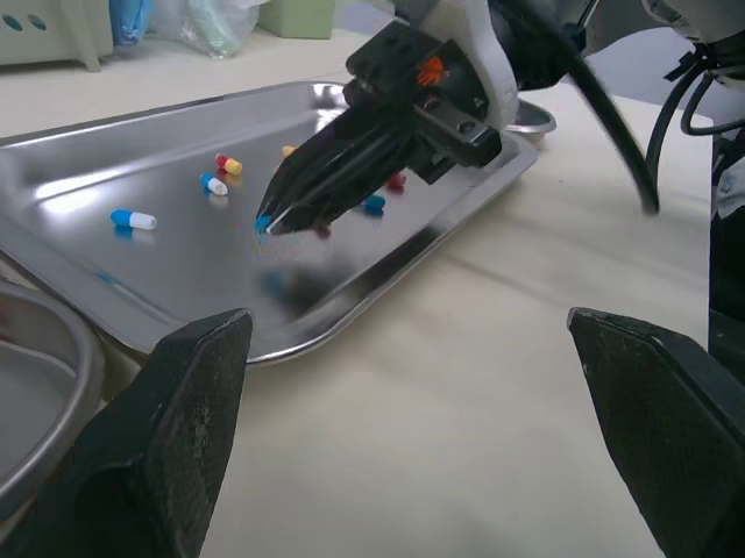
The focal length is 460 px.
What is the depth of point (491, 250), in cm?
24.3
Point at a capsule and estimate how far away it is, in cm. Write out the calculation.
Location: (122, 217)
Edges: (110, 215), (156, 223)
Apparent span = √((156 − 110)² + (223 − 215)²) = 47 px
True span ≈ 2.3 cm
Distance from the camera = focal length × true span ÷ apparent span = 460 × 2.3 ÷ 47 = 22.5 cm
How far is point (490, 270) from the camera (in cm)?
22.7
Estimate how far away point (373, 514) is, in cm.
12.2
